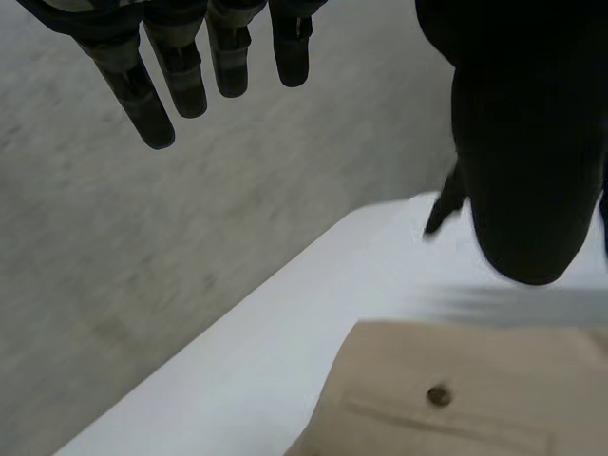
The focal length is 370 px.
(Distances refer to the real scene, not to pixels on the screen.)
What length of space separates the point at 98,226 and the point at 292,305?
0.334 m

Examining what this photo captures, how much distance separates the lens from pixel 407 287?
1.648 feet

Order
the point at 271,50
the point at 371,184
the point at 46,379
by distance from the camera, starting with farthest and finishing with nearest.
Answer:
the point at 371,184, the point at 271,50, the point at 46,379

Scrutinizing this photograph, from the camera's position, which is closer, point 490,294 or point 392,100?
point 490,294

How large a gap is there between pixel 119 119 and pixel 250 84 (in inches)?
11.51

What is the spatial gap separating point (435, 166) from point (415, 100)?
0.231 metres

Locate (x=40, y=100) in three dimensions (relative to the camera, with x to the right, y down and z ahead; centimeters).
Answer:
(-39.5, -19.6, 55.1)

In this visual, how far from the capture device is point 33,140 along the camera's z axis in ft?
1.779

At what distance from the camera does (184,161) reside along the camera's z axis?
691 millimetres

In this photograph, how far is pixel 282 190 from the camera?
2.735 ft

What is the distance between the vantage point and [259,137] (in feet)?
2.635

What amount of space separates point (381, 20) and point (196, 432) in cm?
117.1

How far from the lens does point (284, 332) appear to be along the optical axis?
54.1 centimetres

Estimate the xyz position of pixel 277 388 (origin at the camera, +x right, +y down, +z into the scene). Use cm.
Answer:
(-3.1, 18.2, 43.0)

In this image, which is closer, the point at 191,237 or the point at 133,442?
the point at 133,442

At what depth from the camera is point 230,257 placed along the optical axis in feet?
2.422

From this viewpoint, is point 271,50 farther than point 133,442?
Yes

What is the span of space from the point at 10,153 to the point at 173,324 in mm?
356

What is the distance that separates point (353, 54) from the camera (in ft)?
3.363

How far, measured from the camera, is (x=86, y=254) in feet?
1.889

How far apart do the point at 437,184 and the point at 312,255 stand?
0.671 metres

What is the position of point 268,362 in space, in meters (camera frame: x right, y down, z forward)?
(-0.048, 0.173, 0.490)

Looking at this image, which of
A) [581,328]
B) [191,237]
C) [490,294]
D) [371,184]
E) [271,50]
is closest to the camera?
[581,328]
